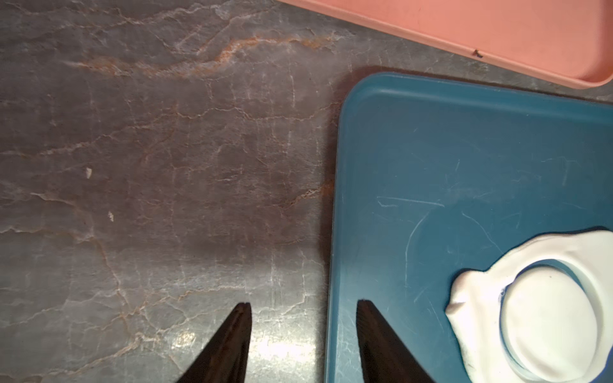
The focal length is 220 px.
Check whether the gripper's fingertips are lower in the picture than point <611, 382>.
No.
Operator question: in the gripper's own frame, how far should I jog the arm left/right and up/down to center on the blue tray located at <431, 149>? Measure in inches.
It's 3.7 in to the right and 1.6 in up in the gripper's frame.
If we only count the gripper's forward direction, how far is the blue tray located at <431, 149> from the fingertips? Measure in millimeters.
That'd be 92 mm.
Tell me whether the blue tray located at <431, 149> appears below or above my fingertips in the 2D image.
In the 2D image, the blue tray located at <431, 149> is above the fingertips.
